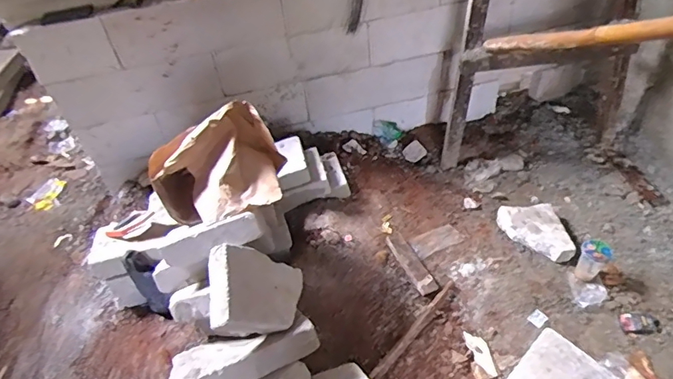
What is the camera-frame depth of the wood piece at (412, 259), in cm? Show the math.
Edges: (389, 234), (432, 293)
True span across the view ≈ 25.0 cm
Apparent span = √((432 - 389)² + (293 - 234)²) = 73 px
Focal length ≈ 480 px
Distance = focal length · true span / apparent span = 480 · 25.0 / 73 = 164.4 cm
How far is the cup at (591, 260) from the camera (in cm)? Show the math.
Edges: (599, 239), (587, 281)
True span across the view ≈ 14.4 cm
Apparent span = √((599 - 587)² + (281 - 239)²) = 44 px
Distance = focal length · true span / apparent span = 480 · 14.4 / 44 = 157.1 cm
